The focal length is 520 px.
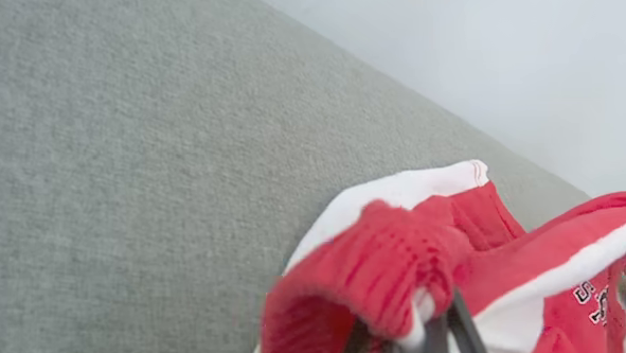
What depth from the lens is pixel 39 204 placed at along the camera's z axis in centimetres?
16.4

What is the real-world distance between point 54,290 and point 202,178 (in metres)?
0.070

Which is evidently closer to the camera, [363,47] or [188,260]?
[188,260]

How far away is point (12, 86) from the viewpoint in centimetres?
18.5

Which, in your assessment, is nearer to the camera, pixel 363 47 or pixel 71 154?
pixel 71 154

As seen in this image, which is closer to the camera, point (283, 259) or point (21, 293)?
point (21, 293)

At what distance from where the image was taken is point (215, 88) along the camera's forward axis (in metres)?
0.247

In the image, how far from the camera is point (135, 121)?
0.206 metres

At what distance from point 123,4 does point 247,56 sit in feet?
0.200

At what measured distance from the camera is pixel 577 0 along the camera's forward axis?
21.96 inches

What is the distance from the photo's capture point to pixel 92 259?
0.163 metres

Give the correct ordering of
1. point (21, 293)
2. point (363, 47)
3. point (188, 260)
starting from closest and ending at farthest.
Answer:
1. point (21, 293)
2. point (188, 260)
3. point (363, 47)

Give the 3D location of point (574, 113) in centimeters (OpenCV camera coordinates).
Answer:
(37.2, -9.1, 71.1)

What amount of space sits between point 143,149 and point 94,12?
7.2 cm

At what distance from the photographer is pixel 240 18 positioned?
0.303 meters

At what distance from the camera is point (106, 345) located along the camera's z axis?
0.149 metres

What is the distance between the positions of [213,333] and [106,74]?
0.107 metres

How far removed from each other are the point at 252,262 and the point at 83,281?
0.057m

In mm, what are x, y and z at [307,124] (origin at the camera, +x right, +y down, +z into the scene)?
(-2, -26, 275)

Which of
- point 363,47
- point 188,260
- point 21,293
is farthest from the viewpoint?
point 363,47

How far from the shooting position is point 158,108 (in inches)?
8.53

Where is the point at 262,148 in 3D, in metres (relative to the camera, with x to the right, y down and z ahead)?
(-0.022, -0.012, 0.239)

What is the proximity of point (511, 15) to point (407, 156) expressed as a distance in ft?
1.101
